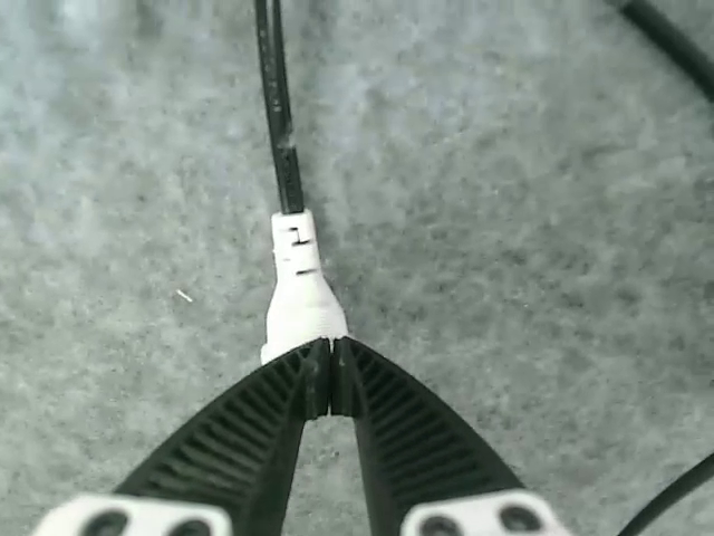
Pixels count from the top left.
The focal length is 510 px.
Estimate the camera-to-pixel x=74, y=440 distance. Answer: 5.8in
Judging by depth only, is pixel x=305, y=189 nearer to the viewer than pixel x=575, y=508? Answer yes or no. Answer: Yes
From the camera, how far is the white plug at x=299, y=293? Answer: 4.8in
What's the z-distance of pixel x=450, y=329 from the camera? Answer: 5.1in
